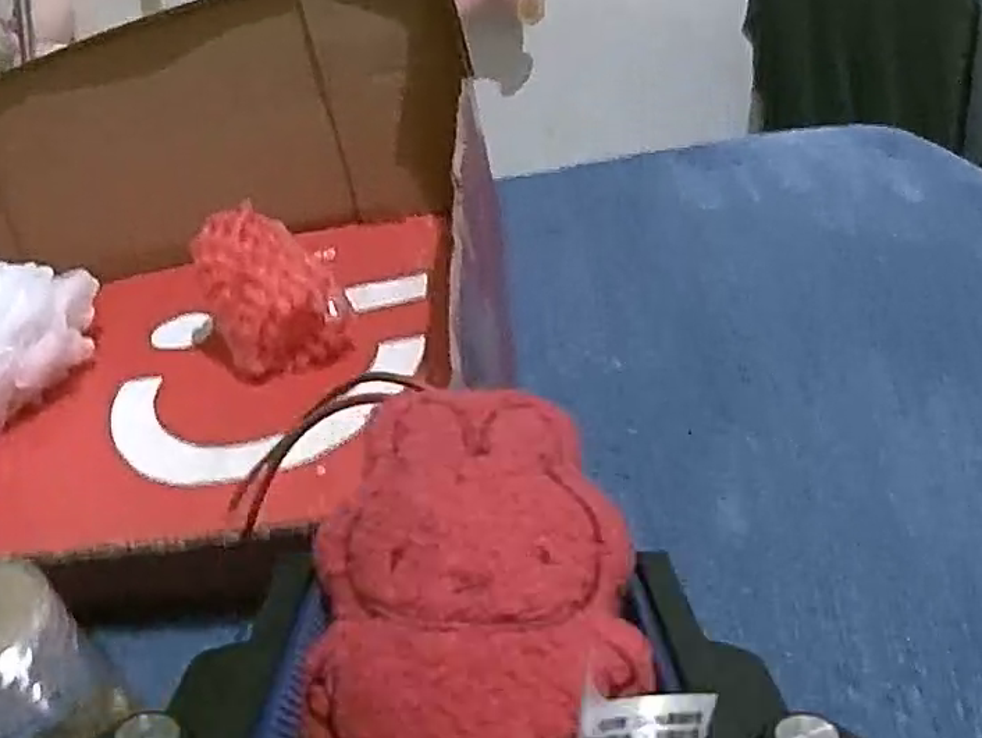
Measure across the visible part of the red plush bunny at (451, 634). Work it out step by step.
Actual size ≈ 3.7 cm
Opposite edges: (328, 627), (648, 647)
Apparent size = √((648 − 328)² + (647 − 627)²) = 321 px
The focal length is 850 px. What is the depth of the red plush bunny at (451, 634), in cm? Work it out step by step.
Depth = focal length × actual size ÷ apparent size = 850 × 3.7 ÷ 321 = 9.8 cm
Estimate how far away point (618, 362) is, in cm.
30.8
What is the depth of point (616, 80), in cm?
130.6
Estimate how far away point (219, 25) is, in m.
0.387
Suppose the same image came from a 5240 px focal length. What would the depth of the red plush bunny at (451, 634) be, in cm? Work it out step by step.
Depth = focal length × actual size ÷ apparent size = 5240 × 3.7 ÷ 321 = 60.4 cm
